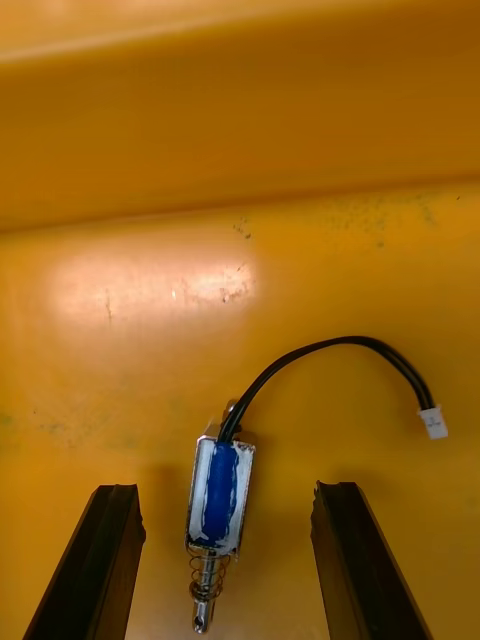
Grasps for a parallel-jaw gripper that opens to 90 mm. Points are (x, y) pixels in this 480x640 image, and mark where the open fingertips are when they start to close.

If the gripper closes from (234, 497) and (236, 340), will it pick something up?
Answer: No

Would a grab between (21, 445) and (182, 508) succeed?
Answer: No

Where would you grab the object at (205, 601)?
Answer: [[159, 446], [294, 499]]

